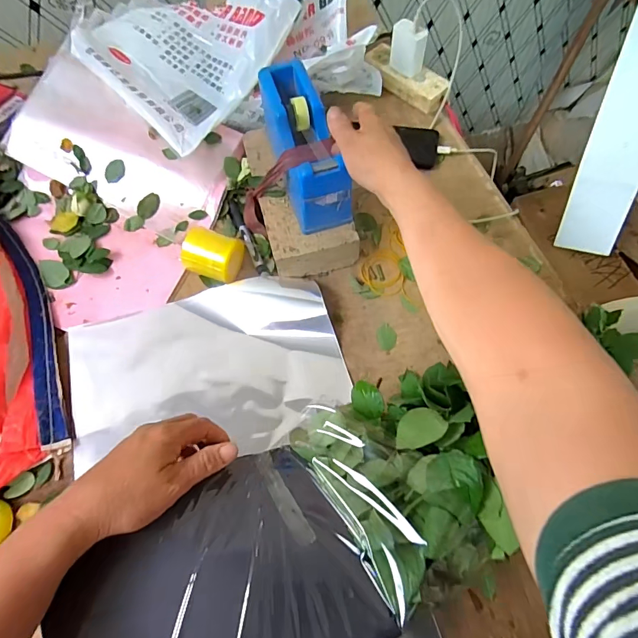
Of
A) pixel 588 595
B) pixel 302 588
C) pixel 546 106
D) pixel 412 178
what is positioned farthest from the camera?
pixel 546 106

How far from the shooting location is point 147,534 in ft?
0.932

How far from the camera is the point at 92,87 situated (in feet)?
1.887

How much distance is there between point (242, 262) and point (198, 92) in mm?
274

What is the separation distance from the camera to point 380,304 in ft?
1.729

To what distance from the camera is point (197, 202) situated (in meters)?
0.575

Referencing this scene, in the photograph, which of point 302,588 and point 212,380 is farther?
point 212,380

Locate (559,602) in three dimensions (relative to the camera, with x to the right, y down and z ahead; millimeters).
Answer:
(100, 118, 166)

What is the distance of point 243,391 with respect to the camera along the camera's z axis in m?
0.476

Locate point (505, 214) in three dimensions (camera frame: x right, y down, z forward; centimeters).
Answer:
(26.6, -15.0, 56.6)

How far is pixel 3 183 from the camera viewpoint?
1.915 feet

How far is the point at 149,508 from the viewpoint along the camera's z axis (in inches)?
10.91

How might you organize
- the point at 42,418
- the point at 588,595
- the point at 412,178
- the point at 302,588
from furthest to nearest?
the point at 42,418 → the point at 412,178 → the point at 302,588 → the point at 588,595

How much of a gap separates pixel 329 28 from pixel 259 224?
1.133ft

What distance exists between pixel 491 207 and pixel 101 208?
568 millimetres

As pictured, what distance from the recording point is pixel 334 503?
32.0 cm

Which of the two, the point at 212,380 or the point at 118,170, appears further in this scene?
the point at 118,170

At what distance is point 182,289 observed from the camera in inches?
21.07

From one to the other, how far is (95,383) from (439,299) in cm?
41.3

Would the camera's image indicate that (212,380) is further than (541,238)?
No

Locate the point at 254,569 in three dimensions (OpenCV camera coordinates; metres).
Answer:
(-0.046, 0.179, 0.283)

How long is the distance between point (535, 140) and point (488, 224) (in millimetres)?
1381

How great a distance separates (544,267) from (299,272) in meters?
0.325
